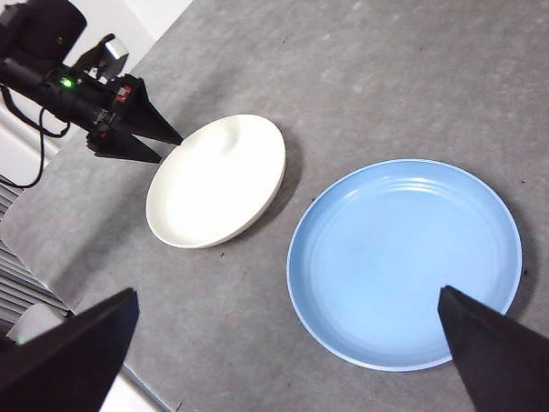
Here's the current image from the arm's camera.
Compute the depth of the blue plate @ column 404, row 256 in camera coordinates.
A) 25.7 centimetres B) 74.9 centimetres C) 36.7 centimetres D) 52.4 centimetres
C
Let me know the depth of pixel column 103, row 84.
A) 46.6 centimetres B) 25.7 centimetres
A
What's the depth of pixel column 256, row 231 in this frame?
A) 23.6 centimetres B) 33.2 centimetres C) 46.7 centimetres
C
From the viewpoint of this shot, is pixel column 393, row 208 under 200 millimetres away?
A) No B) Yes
A
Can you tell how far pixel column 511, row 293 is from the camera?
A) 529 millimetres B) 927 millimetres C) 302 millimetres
C
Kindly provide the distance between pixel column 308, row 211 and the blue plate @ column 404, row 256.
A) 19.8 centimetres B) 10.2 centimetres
B
